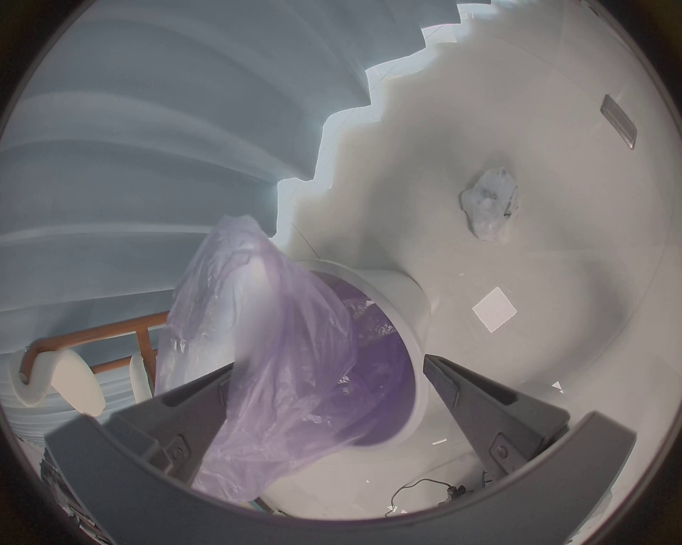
Camera-to-surface at column 494, row 338 range in inches? Return JSON.
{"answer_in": 10.3}

Find the distance between the surface at column 332, row 127 and the camera. (in inches) Return JSON.
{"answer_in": 15.8}

Looking at this photo, what's the depth of the surface at column 311, row 205 in inches? Return JSON.
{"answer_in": 18.1}

Find the depth of the surface at column 337, row 182. (in inches) Return JSON.
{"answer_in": 16.2}

From the viewpoint of this shot, is the surface at column 432, row 185 under 24 inches away? Return JSON.
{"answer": true}

